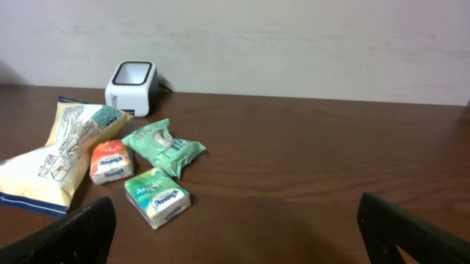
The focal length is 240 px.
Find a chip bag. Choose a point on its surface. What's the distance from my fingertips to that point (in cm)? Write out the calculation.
Where the fingertips would meet: at (232, 218), depth ≈ 9.5 cm
Chip bag: at (41, 174), depth ≈ 28.3 cm
Forward = object depth − fingertip depth = 28.3 − 9.5 = 18.8 cm
Right of the fingertips ≈ -23.0 cm
Down from the fingertips ≈ 1.8 cm
Straight-line distance = √(forward² + right² + down²) = √(18.8² + (-23.0)² + 1.8²) = 29.8 cm
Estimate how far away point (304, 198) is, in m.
0.32
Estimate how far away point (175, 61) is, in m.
0.59
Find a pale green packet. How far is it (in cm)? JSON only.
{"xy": [170, 152], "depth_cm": 33.8}
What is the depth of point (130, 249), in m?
0.25
